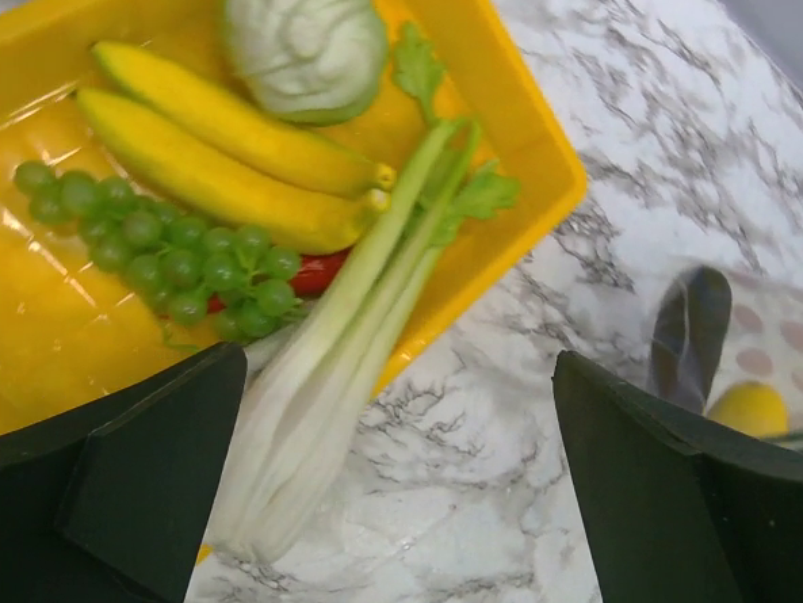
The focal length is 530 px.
[request] Quick one: fingertip distance to the yellow tray at [65, 336]? Reply in plain English.
[reply] The distance separating the yellow tray at [65, 336] from the fingertips is 226 mm.
